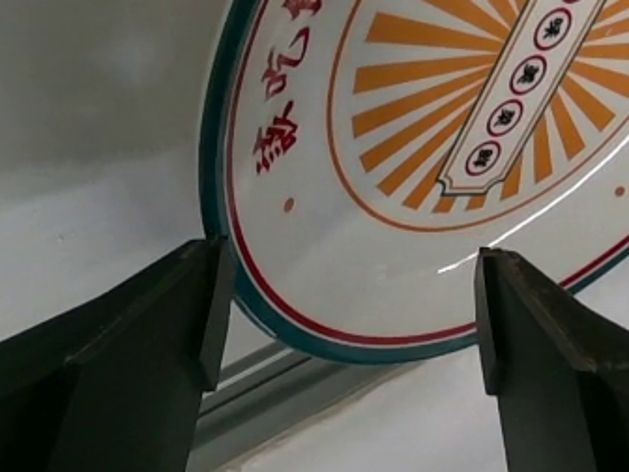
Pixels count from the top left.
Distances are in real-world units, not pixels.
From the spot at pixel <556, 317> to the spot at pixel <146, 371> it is 6 cm.
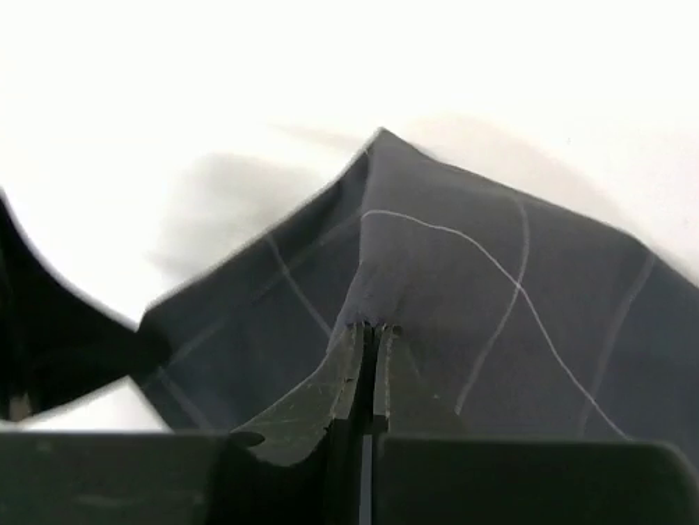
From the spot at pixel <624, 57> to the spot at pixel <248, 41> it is 26 cm.
